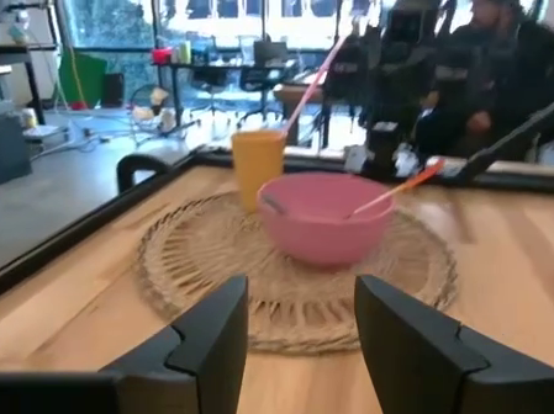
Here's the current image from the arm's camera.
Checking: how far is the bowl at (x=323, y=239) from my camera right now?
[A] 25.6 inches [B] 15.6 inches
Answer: B
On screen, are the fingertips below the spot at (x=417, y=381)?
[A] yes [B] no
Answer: B
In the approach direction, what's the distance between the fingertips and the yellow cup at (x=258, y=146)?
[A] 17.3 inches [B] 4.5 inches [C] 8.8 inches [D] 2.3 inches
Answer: A
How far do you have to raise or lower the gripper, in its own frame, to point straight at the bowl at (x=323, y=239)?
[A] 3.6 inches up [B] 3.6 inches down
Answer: B
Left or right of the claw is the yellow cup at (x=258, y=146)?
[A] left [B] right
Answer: A
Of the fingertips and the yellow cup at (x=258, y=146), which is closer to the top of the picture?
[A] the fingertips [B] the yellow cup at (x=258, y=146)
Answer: B
